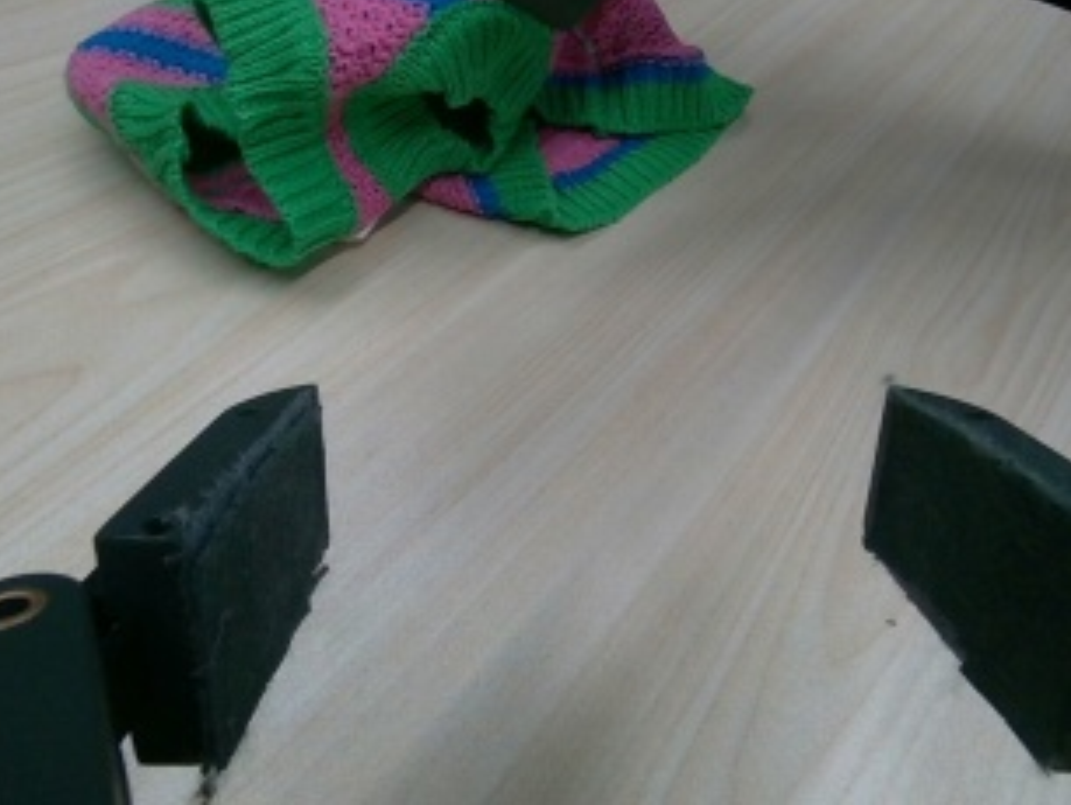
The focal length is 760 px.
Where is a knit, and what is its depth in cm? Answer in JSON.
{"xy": [313, 92], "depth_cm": 17.8}
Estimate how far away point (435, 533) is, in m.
0.16
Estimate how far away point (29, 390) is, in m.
0.17
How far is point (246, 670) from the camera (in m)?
0.08
